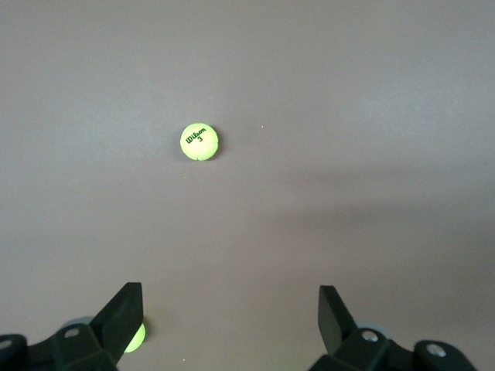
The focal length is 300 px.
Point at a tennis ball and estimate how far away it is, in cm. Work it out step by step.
Location: (199, 138)
Edge pixels: (180, 141), (217, 141)
Apparent size = 217 - 180 = 37 px
True size ≈ 6.6 cm
Depth = focal length × true size / apparent size = 300 × 6.6 / 37 = 53.5 cm
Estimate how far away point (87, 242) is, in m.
0.614
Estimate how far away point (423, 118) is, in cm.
59.1
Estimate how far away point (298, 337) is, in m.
0.652
